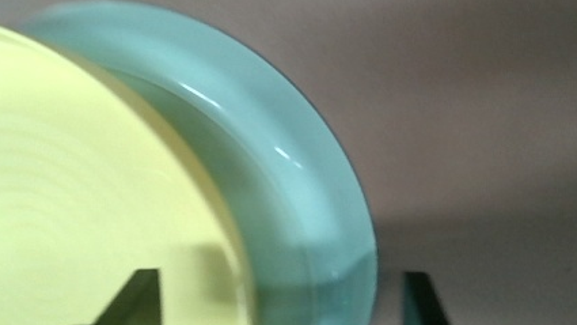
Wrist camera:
**where's the yellow plate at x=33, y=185 from the tool tip, lateral vertical and depth
(in m)**
0.090 m left / 0.028 m up / 0.023 m forward

